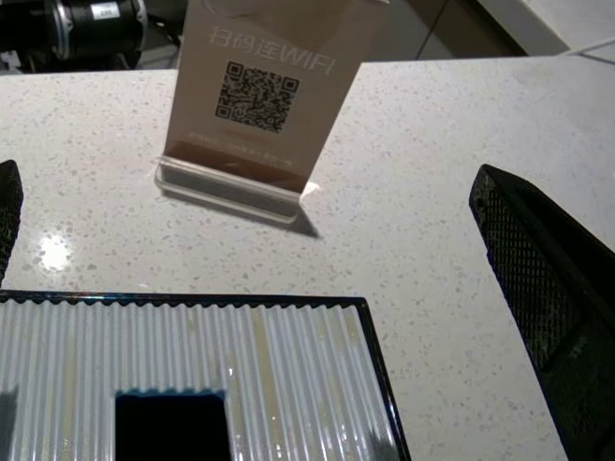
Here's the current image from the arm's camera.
quick q: the point at (x=398, y=53) farther from cam than the point at (x=118, y=142)?
A. No
B. Yes
B.
Report the depth value at the point at (x=581, y=164).
A. 21.8 centimeters
B. 35.0 centimeters
C. 56.3 centimeters
C.
The point at (x=439, y=54) nearer to the lens than the point at (x=358, y=332)?
A. Yes
B. No
B.
